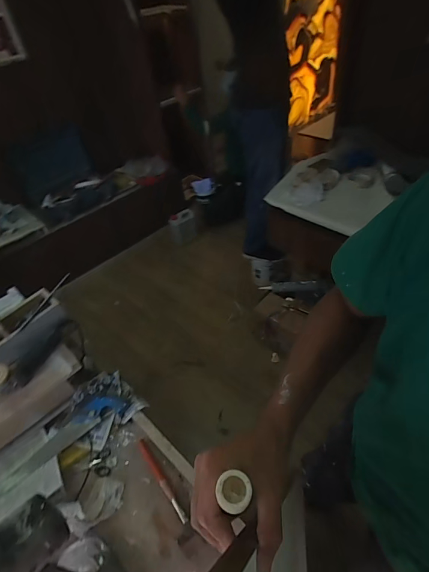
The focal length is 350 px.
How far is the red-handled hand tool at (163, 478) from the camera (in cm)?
106.3
